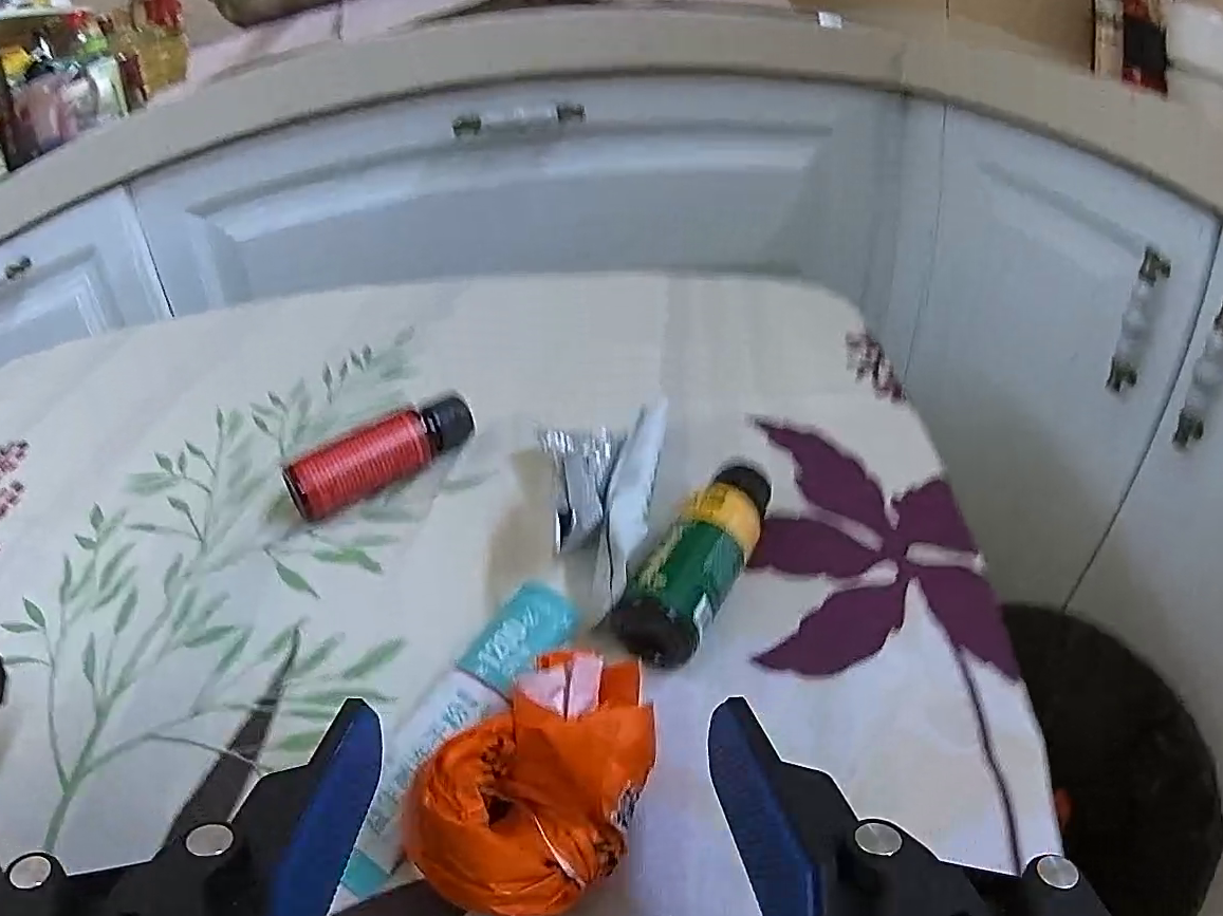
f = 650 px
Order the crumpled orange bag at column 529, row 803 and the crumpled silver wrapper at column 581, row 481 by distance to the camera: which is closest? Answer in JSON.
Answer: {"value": "crumpled orange bag"}
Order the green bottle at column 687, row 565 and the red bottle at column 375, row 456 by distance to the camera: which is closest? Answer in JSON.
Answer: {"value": "green bottle"}
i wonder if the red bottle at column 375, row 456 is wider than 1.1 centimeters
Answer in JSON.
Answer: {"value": true}
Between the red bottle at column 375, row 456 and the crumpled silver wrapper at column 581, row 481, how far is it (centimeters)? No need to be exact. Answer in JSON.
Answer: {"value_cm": 8}
